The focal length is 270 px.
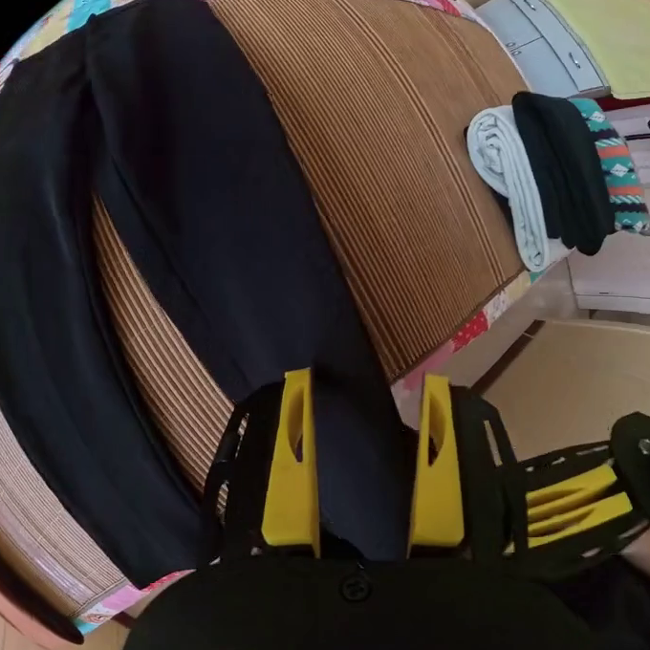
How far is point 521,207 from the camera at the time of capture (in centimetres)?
41.3

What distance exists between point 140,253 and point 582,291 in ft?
10.535

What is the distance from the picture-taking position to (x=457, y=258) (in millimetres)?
421

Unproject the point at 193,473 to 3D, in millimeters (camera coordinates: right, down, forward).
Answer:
(-176, 179, 290)

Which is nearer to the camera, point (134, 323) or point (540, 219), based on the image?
point (134, 323)

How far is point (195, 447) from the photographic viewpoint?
11.49 inches

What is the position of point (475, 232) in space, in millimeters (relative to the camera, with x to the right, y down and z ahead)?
(268, -182, 439)

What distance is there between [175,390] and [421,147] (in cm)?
51.0

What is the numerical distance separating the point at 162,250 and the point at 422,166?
395 millimetres

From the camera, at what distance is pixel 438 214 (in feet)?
1.335

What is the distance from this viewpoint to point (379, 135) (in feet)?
1.204

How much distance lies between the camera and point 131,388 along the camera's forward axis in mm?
268

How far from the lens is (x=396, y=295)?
1.240ft

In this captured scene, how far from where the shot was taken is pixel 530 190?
368 millimetres

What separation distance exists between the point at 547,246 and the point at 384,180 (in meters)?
0.341

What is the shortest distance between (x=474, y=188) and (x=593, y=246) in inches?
10.53

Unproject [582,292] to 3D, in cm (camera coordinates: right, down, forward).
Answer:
(253.6, -48.1, 192.1)

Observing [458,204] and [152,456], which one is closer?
[152,456]

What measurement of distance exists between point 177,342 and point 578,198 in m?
0.666

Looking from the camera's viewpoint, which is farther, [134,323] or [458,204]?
[458,204]

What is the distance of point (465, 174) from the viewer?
434 mm
